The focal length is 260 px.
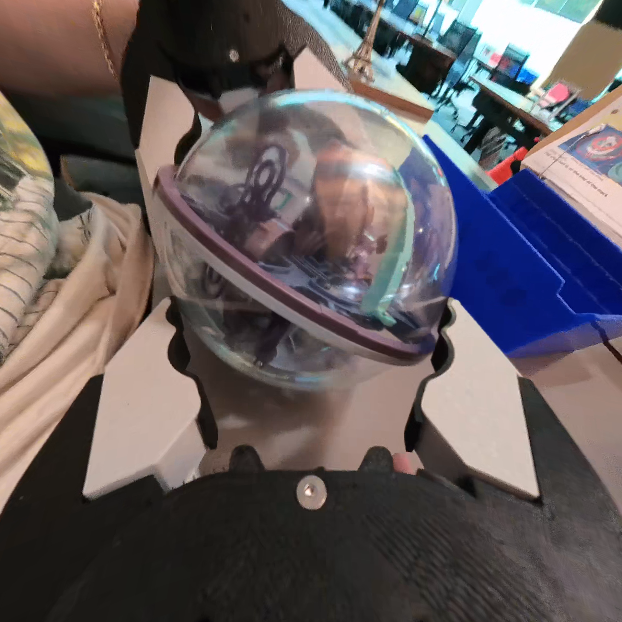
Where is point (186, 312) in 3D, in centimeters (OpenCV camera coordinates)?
(-5.5, 0.1, 11.6)

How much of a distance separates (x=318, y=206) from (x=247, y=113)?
0.055 metres

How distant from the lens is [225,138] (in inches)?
4.14

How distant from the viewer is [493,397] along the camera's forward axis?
7.3 cm

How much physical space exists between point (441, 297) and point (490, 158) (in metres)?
3.133

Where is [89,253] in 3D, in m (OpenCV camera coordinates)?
(-0.178, -0.046, 0.210)

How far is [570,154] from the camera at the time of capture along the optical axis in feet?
1.288

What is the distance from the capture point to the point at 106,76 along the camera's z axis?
0.793ft

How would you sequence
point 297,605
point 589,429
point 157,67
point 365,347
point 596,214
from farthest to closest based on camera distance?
point 596,214
point 589,429
point 157,67
point 365,347
point 297,605

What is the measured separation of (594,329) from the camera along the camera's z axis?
23.7 cm

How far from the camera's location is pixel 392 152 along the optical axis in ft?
0.351

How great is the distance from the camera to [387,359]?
0.320 feet

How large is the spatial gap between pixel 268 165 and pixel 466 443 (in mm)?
108

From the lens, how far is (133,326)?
0.224 meters

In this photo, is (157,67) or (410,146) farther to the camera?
(157,67)

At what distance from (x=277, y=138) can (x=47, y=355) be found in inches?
8.48

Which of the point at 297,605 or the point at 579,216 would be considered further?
the point at 579,216

